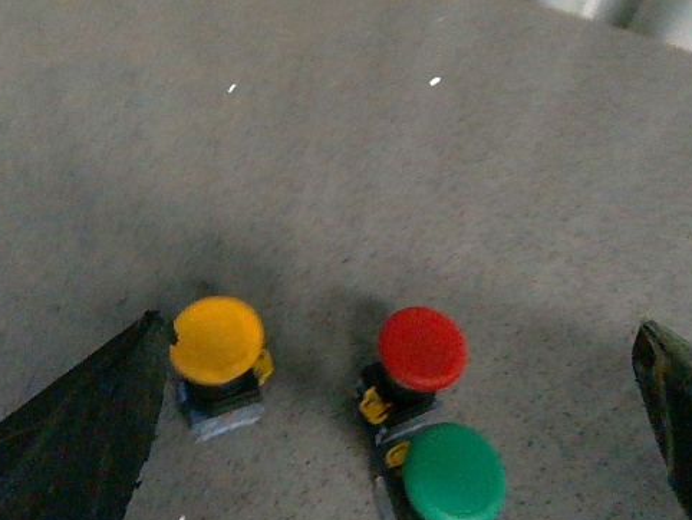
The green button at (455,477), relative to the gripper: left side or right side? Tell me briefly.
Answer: That's right.
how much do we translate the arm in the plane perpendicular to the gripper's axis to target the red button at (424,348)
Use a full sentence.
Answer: Move 24mm to the right and 95mm down to align with the red button at (424,348).
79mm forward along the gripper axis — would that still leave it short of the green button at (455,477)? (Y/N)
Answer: N
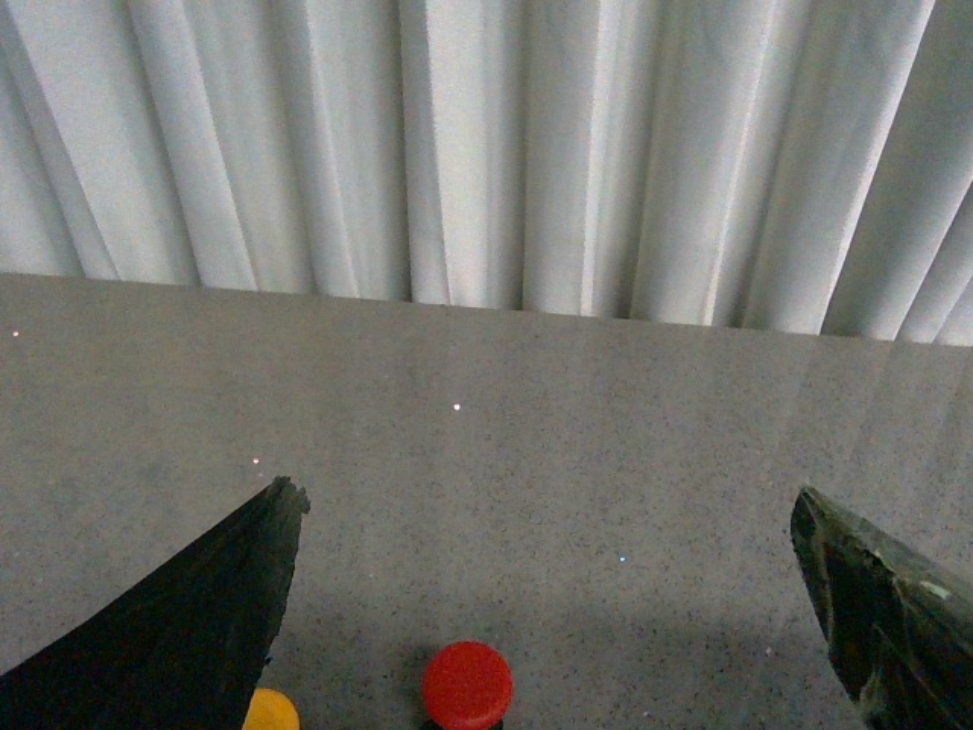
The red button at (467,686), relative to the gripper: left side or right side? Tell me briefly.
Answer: That's left.
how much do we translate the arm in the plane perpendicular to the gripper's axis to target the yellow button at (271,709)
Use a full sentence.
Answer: Move 92mm to the left and 160mm down to align with the yellow button at (271,709).
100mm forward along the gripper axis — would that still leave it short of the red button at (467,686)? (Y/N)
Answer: N
